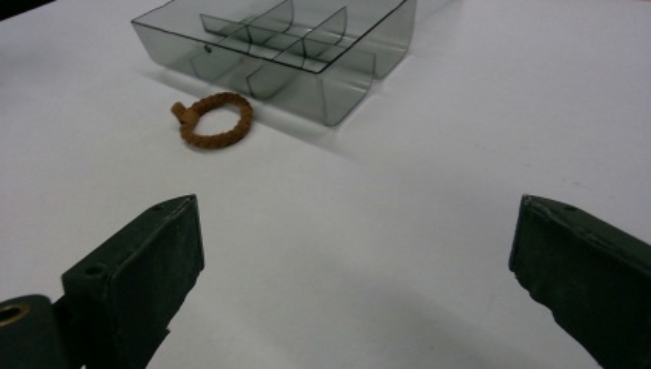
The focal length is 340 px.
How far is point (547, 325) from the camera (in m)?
0.127
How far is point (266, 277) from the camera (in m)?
0.151
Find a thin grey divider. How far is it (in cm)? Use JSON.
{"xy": [300, 54], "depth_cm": 25.4}
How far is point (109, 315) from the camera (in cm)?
5.6
